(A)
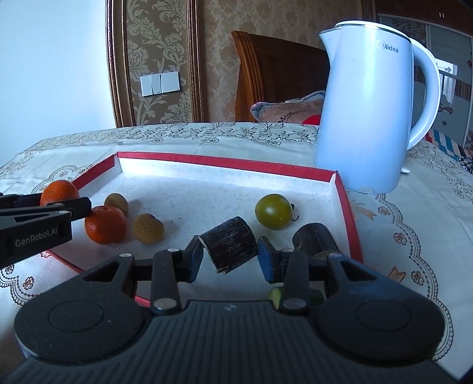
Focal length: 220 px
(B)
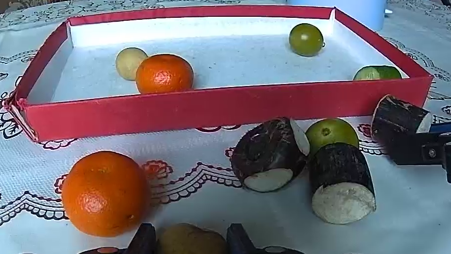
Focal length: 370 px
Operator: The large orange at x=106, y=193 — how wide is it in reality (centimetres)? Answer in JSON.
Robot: {"result_cm": 4.2}
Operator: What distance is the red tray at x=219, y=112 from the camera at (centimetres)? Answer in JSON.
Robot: {"result_cm": 24.8}
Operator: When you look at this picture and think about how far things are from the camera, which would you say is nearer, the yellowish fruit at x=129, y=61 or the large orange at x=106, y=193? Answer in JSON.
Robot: {"result": "large orange"}
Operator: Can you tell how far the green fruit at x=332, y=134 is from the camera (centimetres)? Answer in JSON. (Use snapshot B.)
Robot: {"result_cm": 19.7}
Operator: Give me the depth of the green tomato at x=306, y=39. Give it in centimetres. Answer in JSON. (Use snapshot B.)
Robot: {"result_cm": 34.2}
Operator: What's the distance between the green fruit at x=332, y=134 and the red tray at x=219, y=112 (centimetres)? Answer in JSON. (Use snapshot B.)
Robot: {"result_cm": 8.1}
